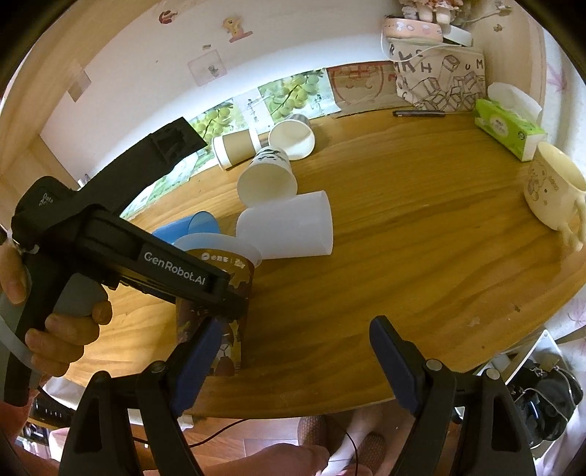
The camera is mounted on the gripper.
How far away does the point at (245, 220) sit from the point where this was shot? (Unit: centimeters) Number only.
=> 21.9
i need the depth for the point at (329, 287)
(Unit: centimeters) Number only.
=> 20.9
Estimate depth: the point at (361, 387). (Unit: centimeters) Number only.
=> 15.3
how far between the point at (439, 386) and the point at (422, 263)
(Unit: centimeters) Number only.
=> 15.5
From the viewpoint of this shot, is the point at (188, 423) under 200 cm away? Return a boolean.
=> True
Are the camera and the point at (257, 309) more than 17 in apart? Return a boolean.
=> False
